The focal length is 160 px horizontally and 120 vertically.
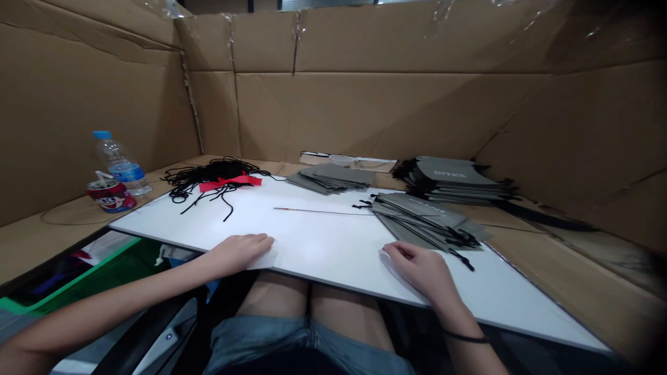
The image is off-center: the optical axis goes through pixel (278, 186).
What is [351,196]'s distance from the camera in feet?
1.752

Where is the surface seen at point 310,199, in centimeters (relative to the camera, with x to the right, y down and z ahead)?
(9.8, 5.2, 49.7)

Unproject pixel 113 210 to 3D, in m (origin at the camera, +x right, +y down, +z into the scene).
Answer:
(-0.395, 0.074, 0.395)

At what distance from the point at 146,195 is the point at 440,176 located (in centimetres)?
92.3

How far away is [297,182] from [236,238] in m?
0.360

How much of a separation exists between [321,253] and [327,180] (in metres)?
0.336

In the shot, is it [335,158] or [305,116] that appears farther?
[335,158]

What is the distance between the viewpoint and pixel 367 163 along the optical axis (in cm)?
86.5

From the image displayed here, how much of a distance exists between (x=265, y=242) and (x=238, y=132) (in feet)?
2.203

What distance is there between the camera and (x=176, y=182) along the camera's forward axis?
0.561 meters

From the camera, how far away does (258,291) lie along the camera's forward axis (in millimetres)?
372

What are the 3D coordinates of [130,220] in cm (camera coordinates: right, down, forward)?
(-34.4, 10.3, 38.4)

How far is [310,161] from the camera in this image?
2.555 ft

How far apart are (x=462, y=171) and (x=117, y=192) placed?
3.372ft

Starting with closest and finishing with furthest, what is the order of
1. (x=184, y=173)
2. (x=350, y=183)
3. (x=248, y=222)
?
1. (x=248, y=222)
2. (x=350, y=183)
3. (x=184, y=173)

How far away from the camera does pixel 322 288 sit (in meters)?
0.380

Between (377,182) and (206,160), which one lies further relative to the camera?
(206,160)

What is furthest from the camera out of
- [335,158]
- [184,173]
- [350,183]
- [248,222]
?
[335,158]

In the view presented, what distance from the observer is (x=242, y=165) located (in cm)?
70.6

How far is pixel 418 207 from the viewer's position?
44.2 centimetres

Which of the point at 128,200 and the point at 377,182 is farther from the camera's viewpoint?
the point at 377,182

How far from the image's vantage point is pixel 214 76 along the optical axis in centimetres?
61.1

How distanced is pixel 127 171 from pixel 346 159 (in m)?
0.781
